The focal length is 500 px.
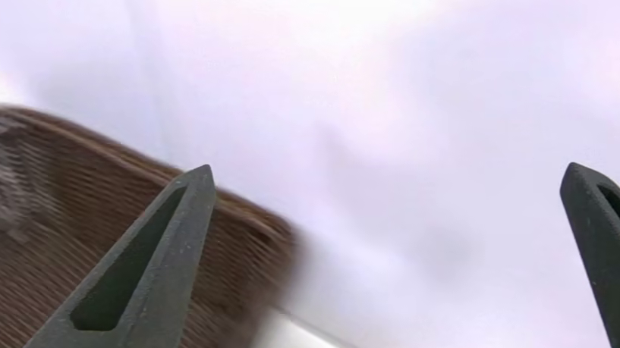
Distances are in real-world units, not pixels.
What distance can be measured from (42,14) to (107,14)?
0.069 metres

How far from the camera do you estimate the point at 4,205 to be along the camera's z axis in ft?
1.458

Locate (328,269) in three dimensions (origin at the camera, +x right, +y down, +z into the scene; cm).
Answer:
(1.4, 6.6, 33.8)

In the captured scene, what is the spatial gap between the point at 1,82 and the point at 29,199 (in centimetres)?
10.2

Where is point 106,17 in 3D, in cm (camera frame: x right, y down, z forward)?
(-12.4, -9.5, 31.7)

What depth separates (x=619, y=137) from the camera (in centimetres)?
18.2

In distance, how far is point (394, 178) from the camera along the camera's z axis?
10.18 inches

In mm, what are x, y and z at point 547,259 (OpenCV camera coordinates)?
(116, 42, 232)

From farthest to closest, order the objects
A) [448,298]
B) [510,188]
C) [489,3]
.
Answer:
[448,298]
[510,188]
[489,3]

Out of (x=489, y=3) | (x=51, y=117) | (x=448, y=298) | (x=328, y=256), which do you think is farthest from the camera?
(x=51, y=117)

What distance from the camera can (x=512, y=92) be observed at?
197mm

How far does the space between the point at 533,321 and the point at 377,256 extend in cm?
9.6

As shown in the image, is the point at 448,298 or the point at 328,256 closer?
the point at 448,298

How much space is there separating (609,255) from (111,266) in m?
0.102

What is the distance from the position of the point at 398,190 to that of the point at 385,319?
118mm

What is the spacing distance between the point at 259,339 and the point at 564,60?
0.965ft

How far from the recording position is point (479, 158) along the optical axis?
0.730 ft

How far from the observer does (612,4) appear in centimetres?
16.1

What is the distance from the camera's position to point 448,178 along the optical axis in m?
0.239

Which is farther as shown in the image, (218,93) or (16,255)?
(16,255)

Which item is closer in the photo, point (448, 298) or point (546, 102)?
point (546, 102)

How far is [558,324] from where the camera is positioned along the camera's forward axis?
25.1cm

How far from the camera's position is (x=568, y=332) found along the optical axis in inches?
9.82
